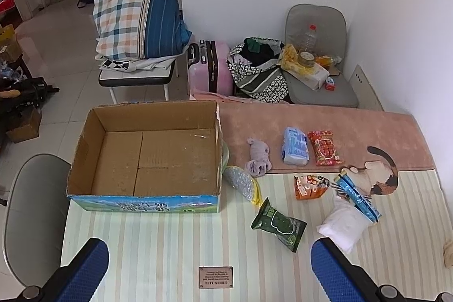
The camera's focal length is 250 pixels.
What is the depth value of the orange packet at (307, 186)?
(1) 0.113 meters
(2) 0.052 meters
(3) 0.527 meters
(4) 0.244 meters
(3) 0.527 meters
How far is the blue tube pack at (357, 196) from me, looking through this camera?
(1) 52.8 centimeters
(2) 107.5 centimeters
(1) 52.8 centimeters
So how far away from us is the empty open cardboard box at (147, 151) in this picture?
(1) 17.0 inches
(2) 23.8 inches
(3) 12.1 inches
(2) 23.8 inches
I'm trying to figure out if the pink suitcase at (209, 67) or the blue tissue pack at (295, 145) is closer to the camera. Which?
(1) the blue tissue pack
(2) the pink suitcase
(1) the blue tissue pack
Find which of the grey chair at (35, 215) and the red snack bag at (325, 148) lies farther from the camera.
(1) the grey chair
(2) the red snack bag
(2) the red snack bag
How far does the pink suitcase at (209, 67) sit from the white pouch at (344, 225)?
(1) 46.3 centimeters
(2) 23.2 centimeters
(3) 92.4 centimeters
(3) 92.4 centimeters
